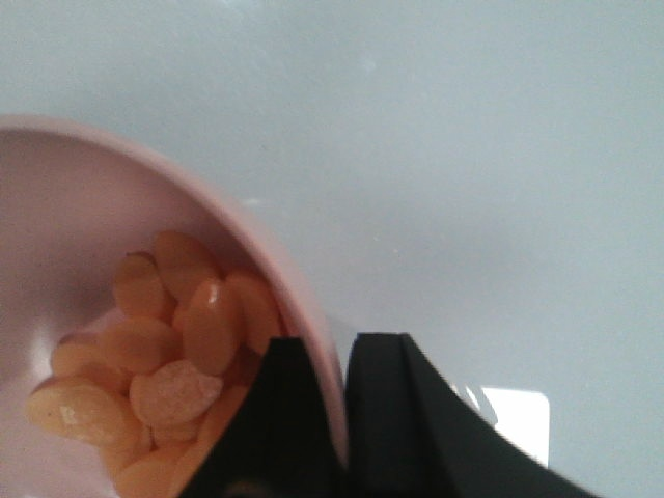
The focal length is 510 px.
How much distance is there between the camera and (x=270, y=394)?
0.294 ft

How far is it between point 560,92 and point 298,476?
176mm

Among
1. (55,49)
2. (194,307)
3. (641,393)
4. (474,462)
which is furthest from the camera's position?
(55,49)

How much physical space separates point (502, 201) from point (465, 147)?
0.082 feet

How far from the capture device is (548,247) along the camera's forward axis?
0.634ft

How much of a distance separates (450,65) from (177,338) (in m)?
0.140

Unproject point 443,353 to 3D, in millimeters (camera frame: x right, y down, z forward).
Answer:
(44, 44, 196)

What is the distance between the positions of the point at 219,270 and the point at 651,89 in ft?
0.553

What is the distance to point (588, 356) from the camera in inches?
7.52

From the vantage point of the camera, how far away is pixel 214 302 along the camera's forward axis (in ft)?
0.454

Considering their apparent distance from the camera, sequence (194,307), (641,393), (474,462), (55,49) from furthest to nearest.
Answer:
(55,49) → (641,393) → (194,307) → (474,462)

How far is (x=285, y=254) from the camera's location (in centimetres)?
19.7

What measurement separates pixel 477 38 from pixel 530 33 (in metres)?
0.019

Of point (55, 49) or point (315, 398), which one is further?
point (55, 49)

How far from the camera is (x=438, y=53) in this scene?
0.198 metres

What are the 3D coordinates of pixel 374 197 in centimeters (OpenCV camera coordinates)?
(1.8, -1.6, 20.0)

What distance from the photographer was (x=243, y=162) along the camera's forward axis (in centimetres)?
20.7

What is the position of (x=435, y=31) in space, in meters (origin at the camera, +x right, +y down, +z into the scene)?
(0.041, -0.079, 0.198)

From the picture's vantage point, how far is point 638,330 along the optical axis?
0.189 metres

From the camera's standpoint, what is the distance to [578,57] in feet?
0.631

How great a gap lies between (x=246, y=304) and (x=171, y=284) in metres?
0.024

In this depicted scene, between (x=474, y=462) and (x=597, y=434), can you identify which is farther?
(x=597, y=434)

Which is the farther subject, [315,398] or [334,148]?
[334,148]
